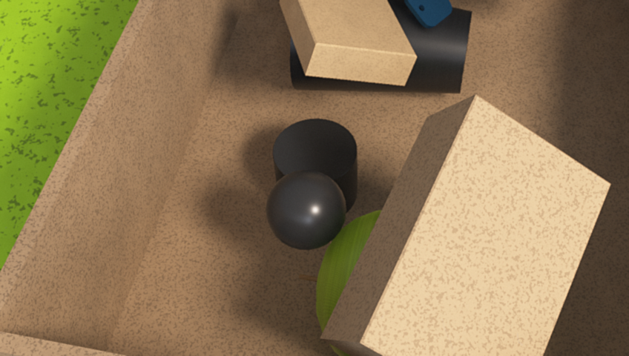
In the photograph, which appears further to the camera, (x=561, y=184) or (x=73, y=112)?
(x=73, y=112)

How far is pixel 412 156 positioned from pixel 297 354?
0.14 m

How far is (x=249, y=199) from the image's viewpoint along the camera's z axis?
19.93 inches

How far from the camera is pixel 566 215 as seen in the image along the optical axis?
1.156 feet

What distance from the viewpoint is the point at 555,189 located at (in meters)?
0.35

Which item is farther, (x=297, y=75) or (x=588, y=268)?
(x=297, y=75)

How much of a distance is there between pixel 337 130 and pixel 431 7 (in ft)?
0.31

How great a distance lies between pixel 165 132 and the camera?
48.9cm

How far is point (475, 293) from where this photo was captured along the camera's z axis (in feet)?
1.09

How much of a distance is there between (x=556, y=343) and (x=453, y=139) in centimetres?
16.0

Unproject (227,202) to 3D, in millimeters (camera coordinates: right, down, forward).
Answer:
(-53, 15, 506)

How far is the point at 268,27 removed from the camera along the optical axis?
1.962 feet

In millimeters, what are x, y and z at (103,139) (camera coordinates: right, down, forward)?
(-103, -19, 406)

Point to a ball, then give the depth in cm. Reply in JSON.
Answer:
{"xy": [305, 210], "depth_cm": 39.4}

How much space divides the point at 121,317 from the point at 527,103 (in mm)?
288

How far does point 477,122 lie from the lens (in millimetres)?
344

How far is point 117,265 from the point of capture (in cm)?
44.7

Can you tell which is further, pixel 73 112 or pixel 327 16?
pixel 73 112
